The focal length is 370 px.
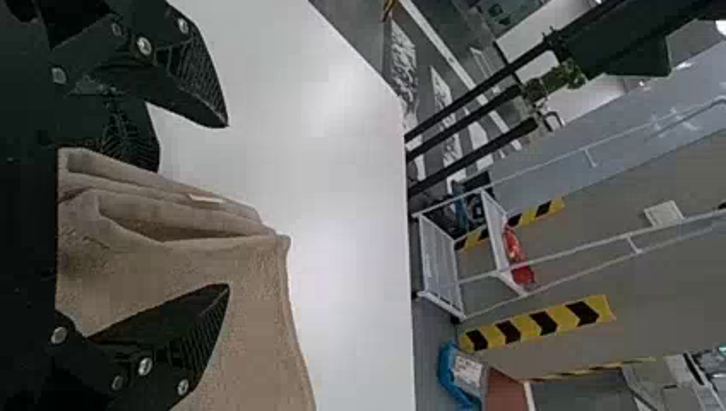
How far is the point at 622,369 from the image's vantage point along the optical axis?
17.261 feet

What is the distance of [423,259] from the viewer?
81.19 inches

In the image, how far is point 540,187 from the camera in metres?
2.282

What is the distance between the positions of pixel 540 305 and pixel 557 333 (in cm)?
14.7

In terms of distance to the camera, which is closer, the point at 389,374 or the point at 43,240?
the point at 43,240

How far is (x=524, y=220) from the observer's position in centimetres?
223.1

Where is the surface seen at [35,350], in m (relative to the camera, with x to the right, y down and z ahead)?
(-0.092, 0.040, 0.102)

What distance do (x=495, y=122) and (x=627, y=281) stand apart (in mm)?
4799

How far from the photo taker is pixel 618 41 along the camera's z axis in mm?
1578

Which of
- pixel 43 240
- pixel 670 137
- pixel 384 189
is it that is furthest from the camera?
pixel 670 137

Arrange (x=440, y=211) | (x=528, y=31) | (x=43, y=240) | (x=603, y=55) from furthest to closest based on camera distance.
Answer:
(x=528, y=31) > (x=440, y=211) > (x=603, y=55) > (x=43, y=240)

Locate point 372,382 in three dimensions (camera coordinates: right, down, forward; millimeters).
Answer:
(4, 182, 376)

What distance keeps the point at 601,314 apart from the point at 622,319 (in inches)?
5.03

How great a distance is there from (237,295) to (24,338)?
0.178 meters

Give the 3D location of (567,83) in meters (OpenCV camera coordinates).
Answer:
(5.017, -3.049, 9.308)

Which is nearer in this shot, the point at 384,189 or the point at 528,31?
the point at 384,189

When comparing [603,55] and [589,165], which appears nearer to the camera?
[603,55]

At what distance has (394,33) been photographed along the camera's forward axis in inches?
149.39

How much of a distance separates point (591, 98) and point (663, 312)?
28.839 feet

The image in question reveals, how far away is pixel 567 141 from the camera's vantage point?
2.342 meters

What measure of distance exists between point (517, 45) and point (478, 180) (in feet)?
23.586

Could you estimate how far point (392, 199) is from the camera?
57.4cm

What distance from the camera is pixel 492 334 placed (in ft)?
6.619
